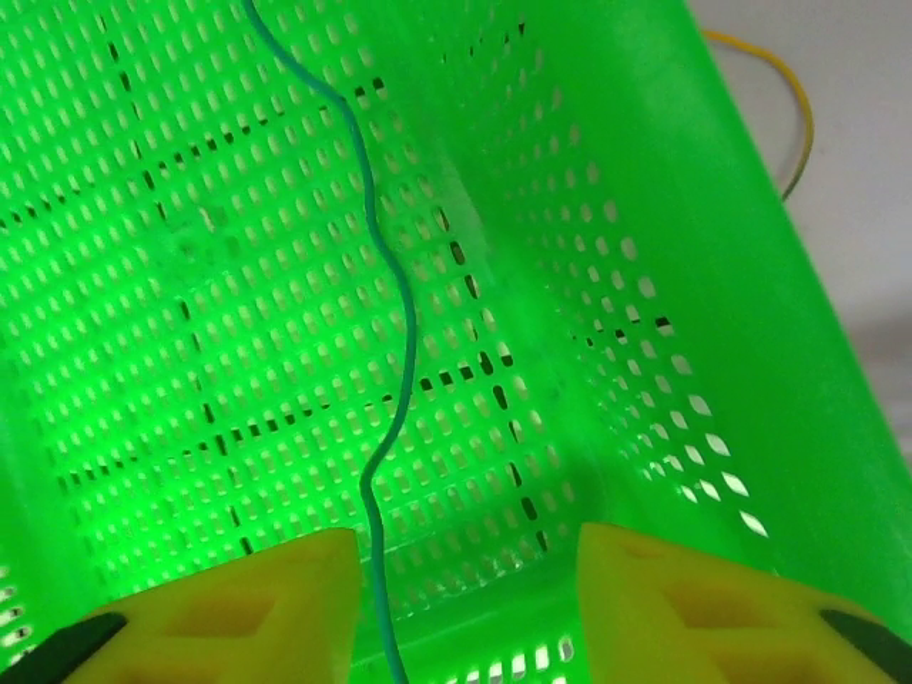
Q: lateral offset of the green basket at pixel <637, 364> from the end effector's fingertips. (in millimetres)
35 mm right, roughly.
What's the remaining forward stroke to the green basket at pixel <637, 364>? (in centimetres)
Estimated 3.3 cm.
